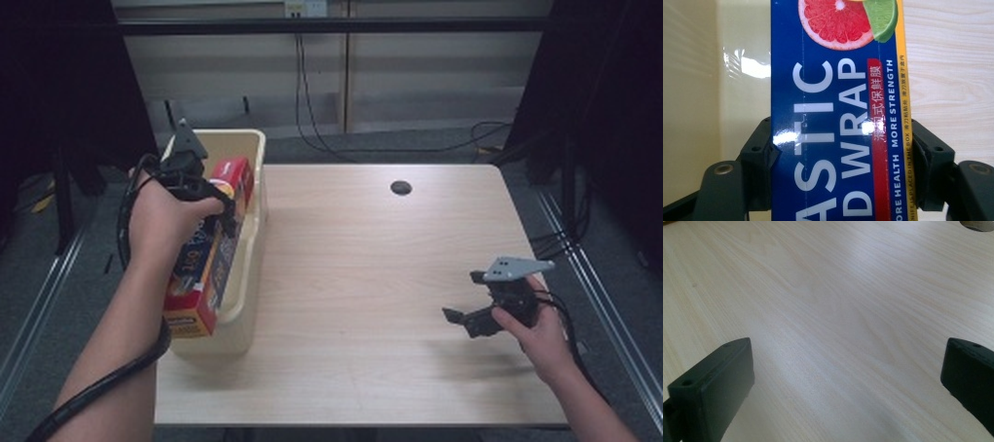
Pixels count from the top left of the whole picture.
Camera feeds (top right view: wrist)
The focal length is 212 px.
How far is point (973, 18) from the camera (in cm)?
33.0
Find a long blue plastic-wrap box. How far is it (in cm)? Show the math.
Pixel: (838, 127)
Endpoints: (771, 117), (910, 116)
Size in pixels = √((910 - 771)² + (117 - 116)²) = 139 px
Physical size ≈ 5.4 cm
Depth = focal length · physical size / size in pixels = 212 · 5.4 / 139 = 8.2 cm
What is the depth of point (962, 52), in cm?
33.2
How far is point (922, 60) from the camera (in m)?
0.321
